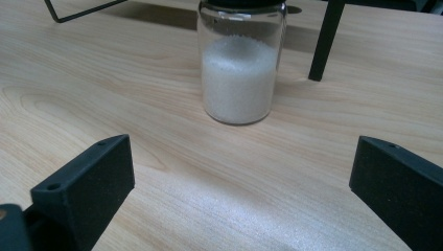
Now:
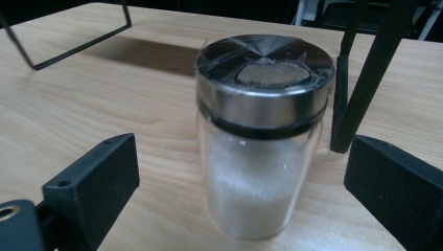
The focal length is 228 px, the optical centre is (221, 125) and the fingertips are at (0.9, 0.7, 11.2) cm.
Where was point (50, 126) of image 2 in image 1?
[75, 58]
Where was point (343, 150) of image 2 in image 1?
[318, 78]
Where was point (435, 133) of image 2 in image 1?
[399, 72]
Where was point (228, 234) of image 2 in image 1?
[218, 122]
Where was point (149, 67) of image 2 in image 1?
[159, 23]
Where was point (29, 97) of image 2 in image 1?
[55, 40]
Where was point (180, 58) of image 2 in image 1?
[185, 17]
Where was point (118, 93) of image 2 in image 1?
[132, 39]
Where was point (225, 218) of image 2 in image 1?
[215, 100]
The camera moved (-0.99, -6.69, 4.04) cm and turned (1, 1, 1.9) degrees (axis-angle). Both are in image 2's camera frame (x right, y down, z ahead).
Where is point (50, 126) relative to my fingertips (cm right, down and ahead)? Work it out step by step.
In image 1: (75, 58)
Lens distortion: small
Without the rotation = (75, 58) rotated by (-1, -1, -1.9) degrees = (68, 67)
Parallax in y = 67 − 126 = -59 px
Pixels from centre = 67 − 125 = -58 px
Depth = (focal length × move down − pixels from centre × move ahead) / parallax = (228 × (-6.69) − (-58) × 4.04) / (-59) = (-1525.32 − (-234.32)) / (-59) = -1291 / (-59) = 21.9 cm
Right of the camera ≈ -16.6 cm
Down from the camera ≈ 0.1 cm
From the fingertips = (right, down, depth) − fingertips = (-16.6, 0.1, 21.9) − (0.9, 0.7, 11.2) = (-17.5, -0.6, 10.7) cm
If I closed now, would that point be between the fingertips? no
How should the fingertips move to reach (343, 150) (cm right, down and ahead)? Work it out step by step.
In image 1: (318, 78)
Lens distortion: small
Without the rotation = (318, 78) rotated by (-1, -1, -1.9) degrees = (311, 79)
Parallax in y = 79 − 150 = -71 px
Pixels from centre = 79 − 125 = -46 px
Depth = (focal length × move down − pixels from centre × move ahead) / parallax = (228 × (-6.69) − (-46) × 4.04) / (-71) = (-1525.32 − (-185.84)) / (-71) = -1339.48 / (-71) = 18.9 cm
Right of the camera = (x − centre x) × depth / focal length = (343 − 221) × 18.9 / 228 = 10.1 cm
Down from the camera = (y − centre y) × depth / focal length = (150 − 125) × 18.9 / 228 = 2.1 cm
From the fingertips = (right, down, depth) − fingertips = (10.1, 2.1, 18.9) − (0.9, 0.7, 11.2) = (9.2, 1.4, 7.7) cm
If I closed now, would that point be between the fingertips? no
